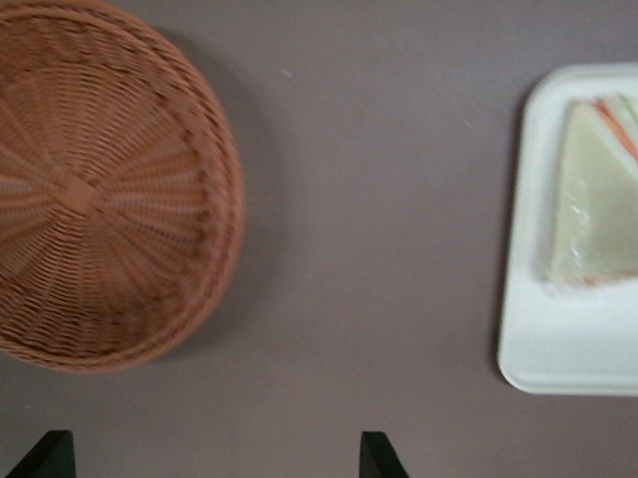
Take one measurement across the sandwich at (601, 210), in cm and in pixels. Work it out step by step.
Real size ≈ 14.9 cm
Edge pixels: (601, 98), (601, 285)
Size in the image = 285 − 98 = 187 px
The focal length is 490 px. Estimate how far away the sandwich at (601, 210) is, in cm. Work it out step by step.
Distance = focal length × real size ÷ size in the image = 490 × 14.9 ÷ 187 = 39.0 cm
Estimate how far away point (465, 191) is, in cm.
40.1
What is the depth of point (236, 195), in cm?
36.7
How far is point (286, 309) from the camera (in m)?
0.44
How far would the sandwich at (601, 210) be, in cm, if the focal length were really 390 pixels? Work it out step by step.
Distance = focal length × real size ÷ size in the image = 390 × 14.9 ÷ 187 = 31.1 cm
